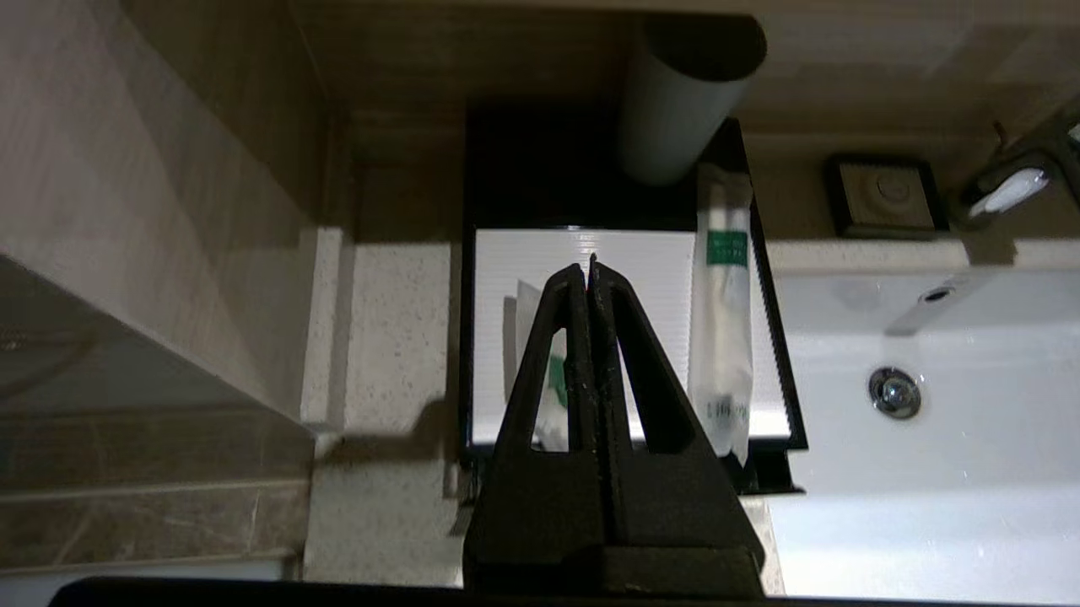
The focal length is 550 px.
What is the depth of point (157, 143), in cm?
19.1
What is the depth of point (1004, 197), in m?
0.449
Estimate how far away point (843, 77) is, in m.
0.423
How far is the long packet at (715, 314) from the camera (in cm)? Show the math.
True size ≈ 3.9 cm
Endpoints: (691, 314), (750, 316)
Size in the image = √((750 − 691)² + (316 − 314)²) = 59 px
Depth = focal length × true size ÷ size in the image = 550 × 3.9 ÷ 59 = 36.4 cm
